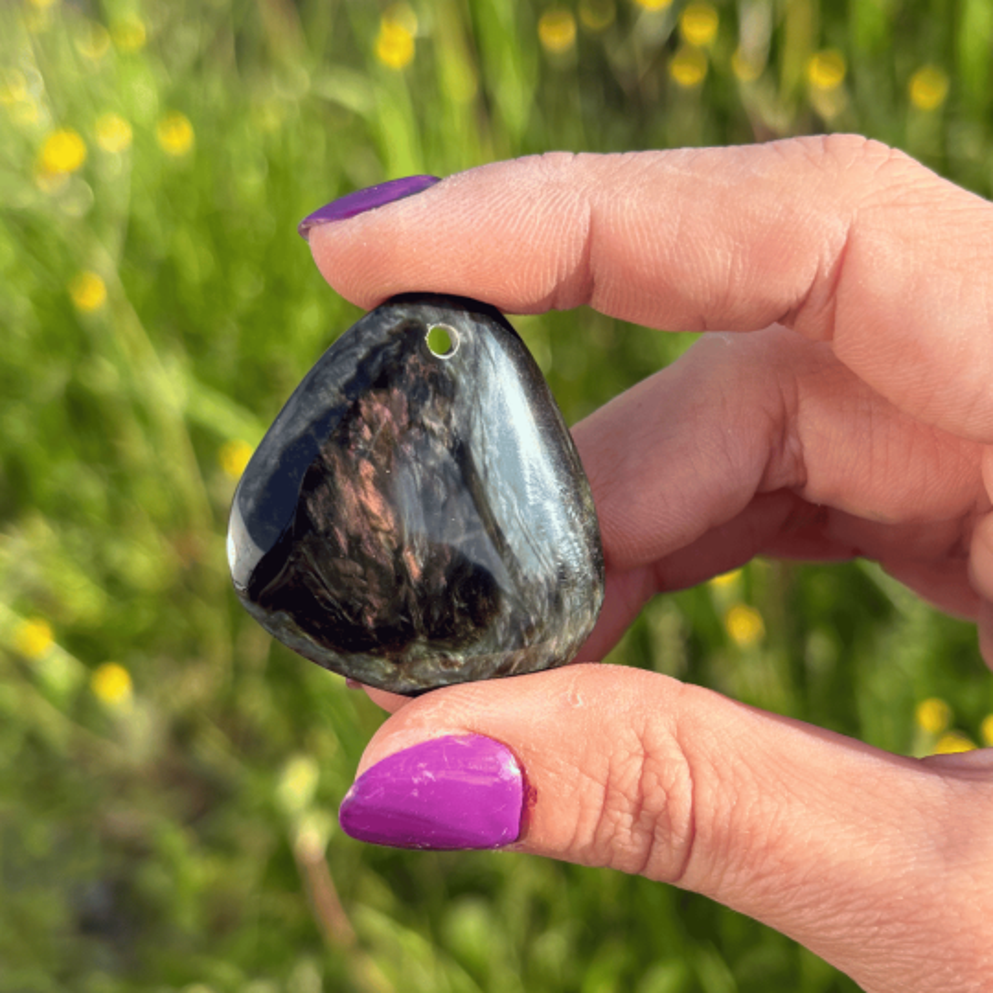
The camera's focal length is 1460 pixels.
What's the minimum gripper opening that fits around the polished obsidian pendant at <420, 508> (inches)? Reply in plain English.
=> The estimated width of the polished obsidian pendant at <420, 508> is 1.4 inches.
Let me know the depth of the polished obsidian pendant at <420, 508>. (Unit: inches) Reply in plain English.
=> The distance from the camera to the polished obsidian pendant at <420, 508> is 5.6 inches.
